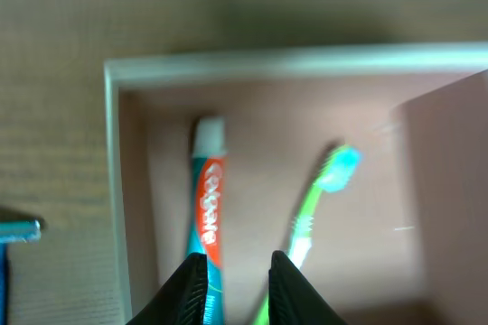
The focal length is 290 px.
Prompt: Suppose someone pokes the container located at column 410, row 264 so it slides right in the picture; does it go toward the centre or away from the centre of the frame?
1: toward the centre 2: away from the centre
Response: 2

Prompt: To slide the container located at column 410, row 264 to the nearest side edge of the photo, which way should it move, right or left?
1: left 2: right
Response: 2

